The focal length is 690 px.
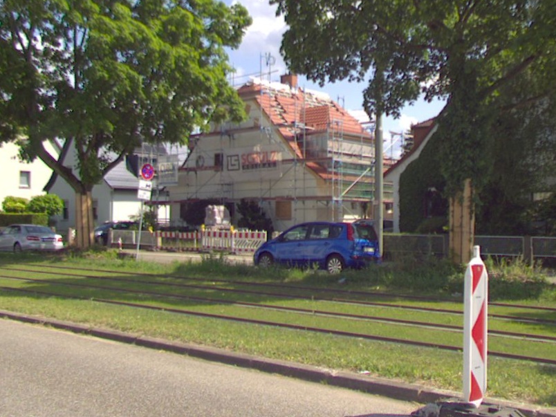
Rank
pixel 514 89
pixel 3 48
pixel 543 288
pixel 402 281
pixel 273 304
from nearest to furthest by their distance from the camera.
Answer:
pixel 273 304 < pixel 543 288 < pixel 402 281 < pixel 514 89 < pixel 3 48

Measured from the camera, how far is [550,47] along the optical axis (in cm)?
1539

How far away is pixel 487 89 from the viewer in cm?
1955

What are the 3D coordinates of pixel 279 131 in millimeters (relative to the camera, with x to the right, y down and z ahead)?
(137, -4287, 39024)

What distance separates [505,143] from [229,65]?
1189 cm

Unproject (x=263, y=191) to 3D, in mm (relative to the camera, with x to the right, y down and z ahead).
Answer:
(-800, -993, 39920)

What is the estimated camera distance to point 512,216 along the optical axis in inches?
963

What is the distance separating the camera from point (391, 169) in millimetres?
39689

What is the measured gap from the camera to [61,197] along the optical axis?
54.9 m

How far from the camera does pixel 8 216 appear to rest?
5121 cm

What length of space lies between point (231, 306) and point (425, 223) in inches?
726

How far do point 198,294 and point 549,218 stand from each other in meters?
14.2

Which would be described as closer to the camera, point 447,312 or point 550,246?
point 447,312

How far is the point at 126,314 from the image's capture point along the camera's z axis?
1116 centimetres

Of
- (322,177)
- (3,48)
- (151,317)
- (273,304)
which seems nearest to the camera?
(151,317)

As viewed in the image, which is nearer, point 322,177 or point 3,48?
point 3,48

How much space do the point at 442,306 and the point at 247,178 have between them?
1089 inches

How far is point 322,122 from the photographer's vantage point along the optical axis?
4026 cm

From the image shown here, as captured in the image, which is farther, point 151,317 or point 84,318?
point 151,317

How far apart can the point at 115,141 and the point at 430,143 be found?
576 inches

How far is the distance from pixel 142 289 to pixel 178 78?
13256mm

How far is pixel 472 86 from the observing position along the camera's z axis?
1613 cm

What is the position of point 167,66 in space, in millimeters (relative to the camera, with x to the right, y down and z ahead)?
(-3932, -4924, 24754)
